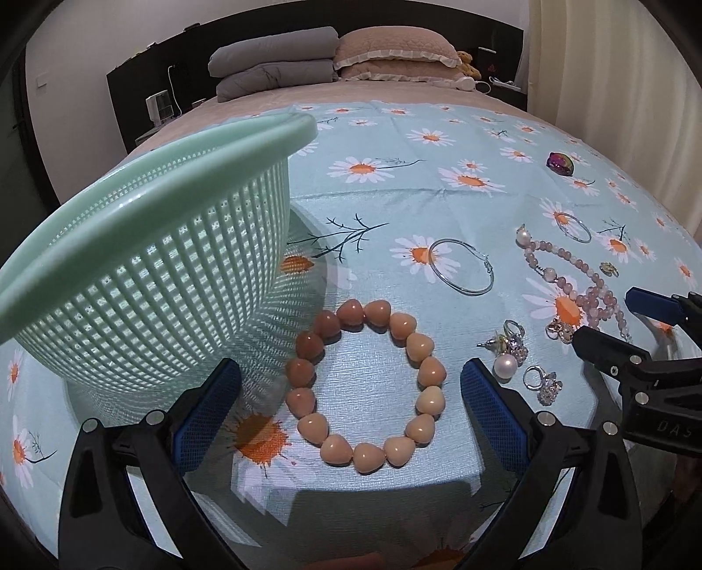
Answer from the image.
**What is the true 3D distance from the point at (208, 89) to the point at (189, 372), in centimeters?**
The distance is about 186.2 cm.

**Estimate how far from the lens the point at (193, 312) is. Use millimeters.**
Depth: 73 mm.

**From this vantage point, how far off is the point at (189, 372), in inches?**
About 4.0 in.

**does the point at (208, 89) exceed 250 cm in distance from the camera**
no

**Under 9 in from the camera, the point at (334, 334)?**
yes

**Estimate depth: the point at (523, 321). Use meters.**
Looks like 0.122 m.

